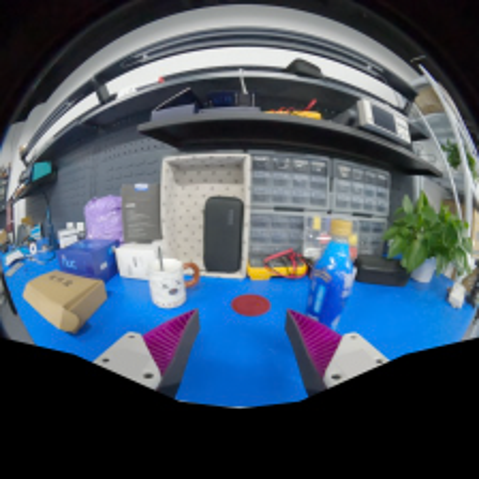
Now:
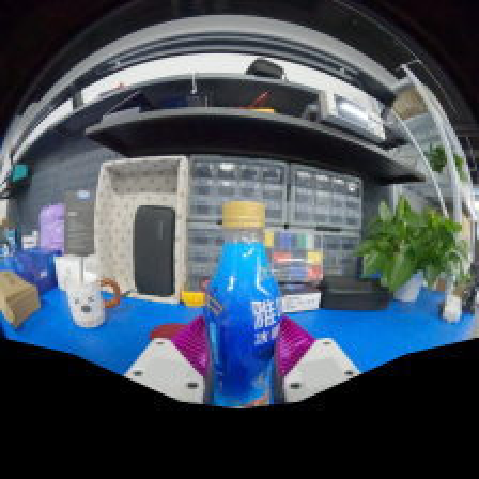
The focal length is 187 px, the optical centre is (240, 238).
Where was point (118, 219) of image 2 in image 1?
[181, 207]
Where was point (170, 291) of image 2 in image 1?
[236, 268]
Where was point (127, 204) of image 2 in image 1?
[190, 194]
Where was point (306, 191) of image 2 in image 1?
[345, 182]
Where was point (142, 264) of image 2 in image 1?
[212, 246]
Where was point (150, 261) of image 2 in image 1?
[221, 244]
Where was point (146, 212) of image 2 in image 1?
[217, 203]
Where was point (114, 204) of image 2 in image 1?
[176, 194]
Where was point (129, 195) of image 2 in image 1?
[191, 186]
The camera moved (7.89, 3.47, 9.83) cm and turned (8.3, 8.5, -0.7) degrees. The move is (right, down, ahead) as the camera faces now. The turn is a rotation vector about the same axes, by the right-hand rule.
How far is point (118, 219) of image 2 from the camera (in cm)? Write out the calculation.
In image 1: (181, 207)
Lens distortion: too large to triangulate
Depth by eye: about 44.9 cm
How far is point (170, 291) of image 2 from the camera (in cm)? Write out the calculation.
In image 1: (236, 268)
Lens distortion: too large to triangulate
Depth by eye: about 41.2 cm
